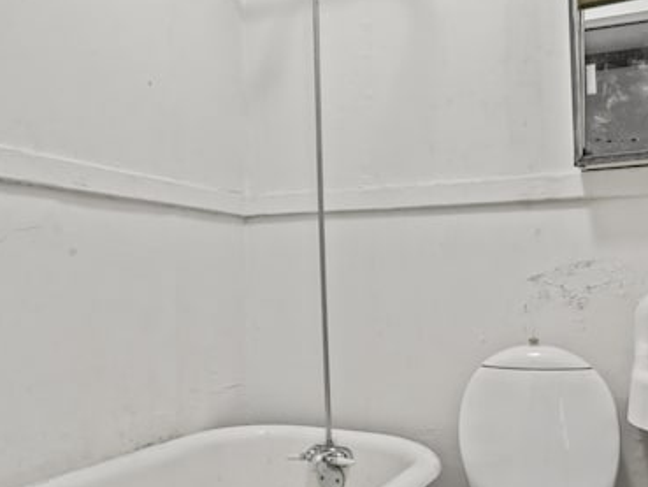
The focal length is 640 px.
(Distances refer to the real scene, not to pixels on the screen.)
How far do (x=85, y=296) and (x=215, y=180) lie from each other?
2.00 ft

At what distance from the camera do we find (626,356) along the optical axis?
1.56 metres

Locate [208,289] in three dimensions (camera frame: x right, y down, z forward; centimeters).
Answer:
(-34, 14, 189)

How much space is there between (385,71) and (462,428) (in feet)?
3.37

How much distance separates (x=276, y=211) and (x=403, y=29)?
66cm

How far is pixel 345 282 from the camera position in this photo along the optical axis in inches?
74.6

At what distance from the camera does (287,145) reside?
2031 millimetres

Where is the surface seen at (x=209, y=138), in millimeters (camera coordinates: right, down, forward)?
(-344, -315, 1944)

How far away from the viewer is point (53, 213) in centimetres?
143

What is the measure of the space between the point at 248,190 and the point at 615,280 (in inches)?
44.1

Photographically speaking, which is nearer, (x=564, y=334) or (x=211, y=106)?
(x=564, y=334)

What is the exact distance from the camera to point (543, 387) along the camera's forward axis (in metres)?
1.51

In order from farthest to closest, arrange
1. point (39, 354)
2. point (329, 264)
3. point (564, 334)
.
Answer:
1. point (329, 264)
2. point (564, 334)
3. point (39, 354)

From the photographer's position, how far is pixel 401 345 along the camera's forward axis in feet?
5.92

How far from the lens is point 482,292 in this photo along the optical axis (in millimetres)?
1714

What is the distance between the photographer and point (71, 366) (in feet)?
4.71

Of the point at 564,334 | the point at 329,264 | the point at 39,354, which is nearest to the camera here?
the point at 39,354

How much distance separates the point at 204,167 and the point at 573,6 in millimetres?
1086

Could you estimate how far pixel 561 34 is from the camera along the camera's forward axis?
1660 millimetres

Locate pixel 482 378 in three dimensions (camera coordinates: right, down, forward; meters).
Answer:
(0.40, 0.34, 1.58)

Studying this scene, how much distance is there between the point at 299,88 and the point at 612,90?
91 cm

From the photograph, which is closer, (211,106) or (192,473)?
(192,473)
